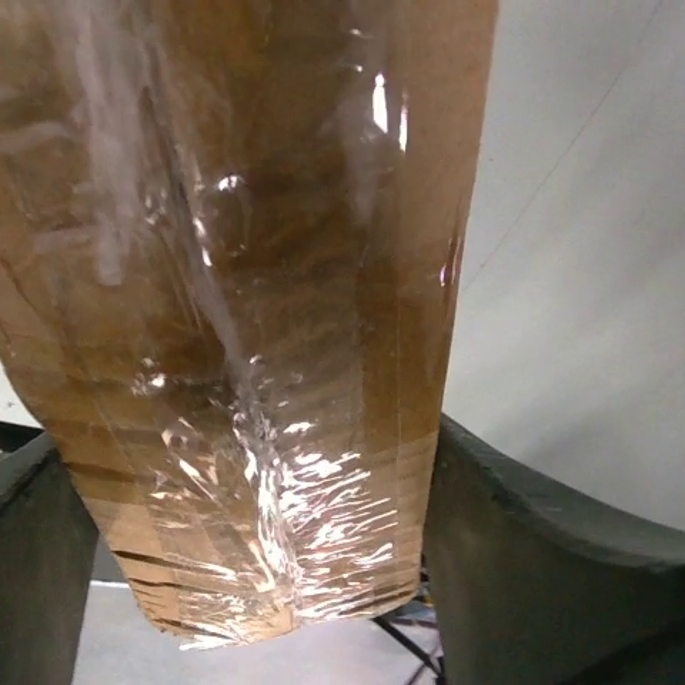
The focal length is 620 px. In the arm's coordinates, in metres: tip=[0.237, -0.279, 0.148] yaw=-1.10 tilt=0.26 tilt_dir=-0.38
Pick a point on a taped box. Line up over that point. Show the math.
Taped box: pixel (177, 167)
Spot straight below the gripper: (262, 416)
Gap right in the picture ≈ -0.016 m
Gap up in the picture ≈ 0.082 m
Picture right, in the arm's axes = (cos(yaw), sin(yaw)) = (cos(-1.10), sin(-1.10)) = (0.454, -0.891)
Picture up, in the arm's axes = (-sin(yaw), cos(yaw)) = (0.891, 0.454)
Move = gap right × picture right + gap up × picture up = -0.016 × (0.454, -0.891) + 0.082 × (0.891, 0.454) = (0.066, 0.051) m
New position = tip + move = (0.237, -0.279) + (0.066, 0.051) = (0.303, -0.228) m
Length of the move = √(0.066² + 0.051²) = 0.083 m
Lined up to begin with (within 0.02 m)? 0.083 ≥ 0.02, so no
